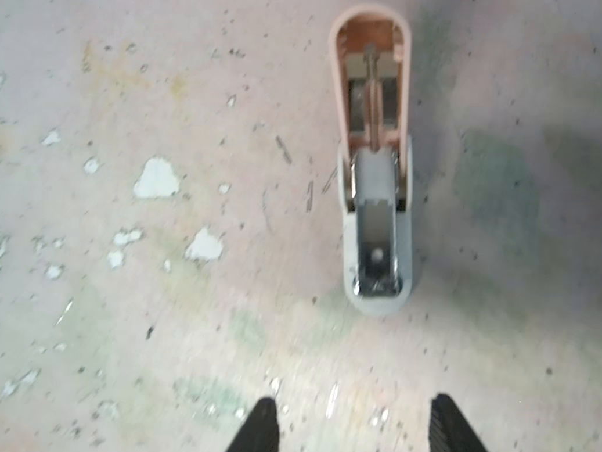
### Ignoring left-right and up-down, how far ahead of the fingers along the tool axis is the pink-and-white stapler at pixel (375, 215) in cm? Leave out the unit.
6.9

### Say whether the arm needs to shift left or right to align with the pink-and-white stapler at pixel (375, 215).
right

### How far should the fingers shift up or down, in the wrist frame, to be in line with the pink-and-white stapler at pixel (375, 215) in cm?
up: 1.2

